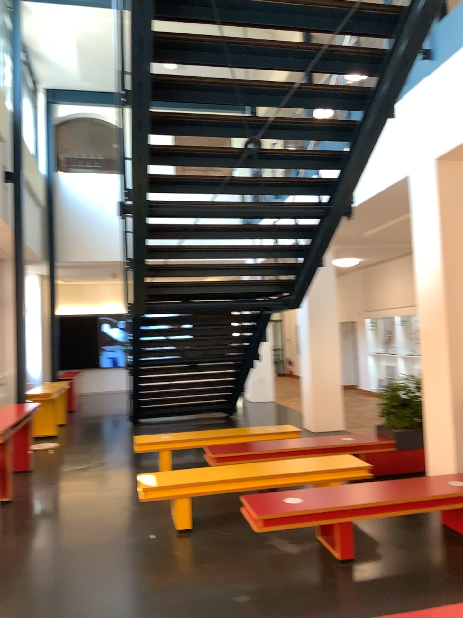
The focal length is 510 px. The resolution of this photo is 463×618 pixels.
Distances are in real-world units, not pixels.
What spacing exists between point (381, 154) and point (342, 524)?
129 inches

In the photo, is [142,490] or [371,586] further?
[142,490]

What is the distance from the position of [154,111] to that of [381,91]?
1.91 meters

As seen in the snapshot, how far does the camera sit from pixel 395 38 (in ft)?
13.3

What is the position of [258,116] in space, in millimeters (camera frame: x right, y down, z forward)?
(241, -1630, 4500)

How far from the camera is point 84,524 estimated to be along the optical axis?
15.8ft

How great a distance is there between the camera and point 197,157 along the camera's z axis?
479 centimetres

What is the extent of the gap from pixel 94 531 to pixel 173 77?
397 centimetres

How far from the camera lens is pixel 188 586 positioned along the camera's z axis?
3.62 m

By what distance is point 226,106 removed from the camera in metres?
4.38

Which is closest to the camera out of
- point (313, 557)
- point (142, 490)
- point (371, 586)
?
point (371, 586)

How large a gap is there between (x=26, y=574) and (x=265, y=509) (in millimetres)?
1875

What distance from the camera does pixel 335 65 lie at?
4.22m

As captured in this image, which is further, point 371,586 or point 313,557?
point 313,557

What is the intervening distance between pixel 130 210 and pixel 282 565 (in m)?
3.35

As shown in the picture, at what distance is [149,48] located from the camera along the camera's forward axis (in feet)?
12.8

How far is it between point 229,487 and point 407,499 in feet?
5.23

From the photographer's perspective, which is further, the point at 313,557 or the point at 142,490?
the point at 142,490

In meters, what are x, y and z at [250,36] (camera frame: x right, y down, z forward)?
(0.16, -2.03, 3.93)

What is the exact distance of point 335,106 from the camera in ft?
14.8

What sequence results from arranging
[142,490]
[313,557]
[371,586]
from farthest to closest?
[142,490] > [313,557] > [371,586]

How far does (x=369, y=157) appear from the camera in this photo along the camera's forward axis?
4801mm

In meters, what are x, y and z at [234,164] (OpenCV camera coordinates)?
(0.03, -1.32, 4.91)
